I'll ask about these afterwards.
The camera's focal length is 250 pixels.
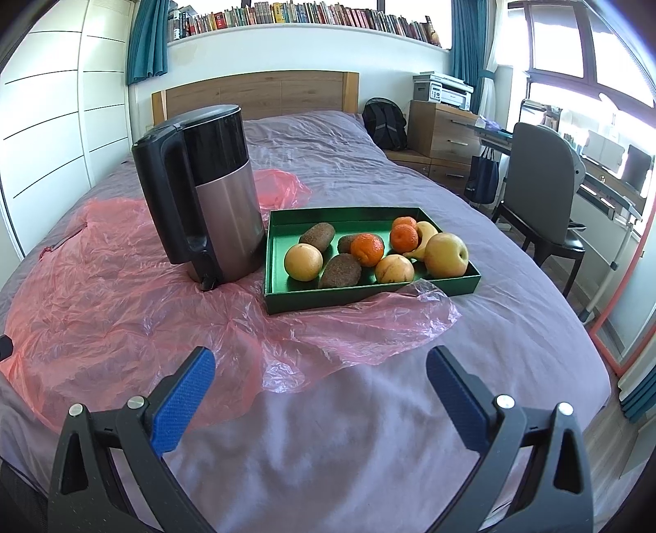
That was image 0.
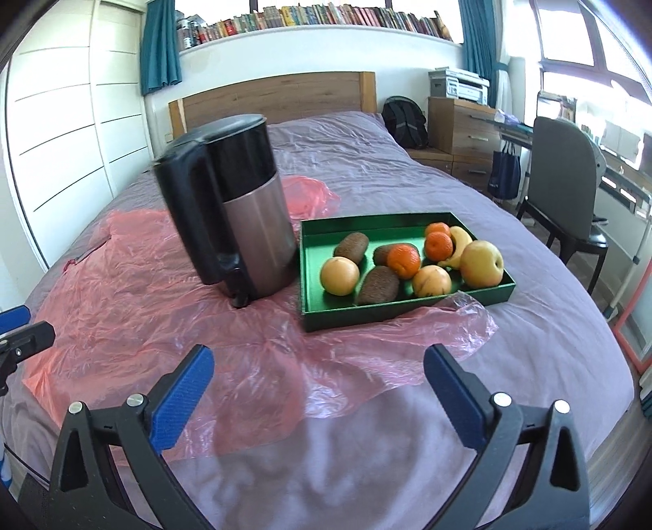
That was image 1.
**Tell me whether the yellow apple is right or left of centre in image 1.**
right

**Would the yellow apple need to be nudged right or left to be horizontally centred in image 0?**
left

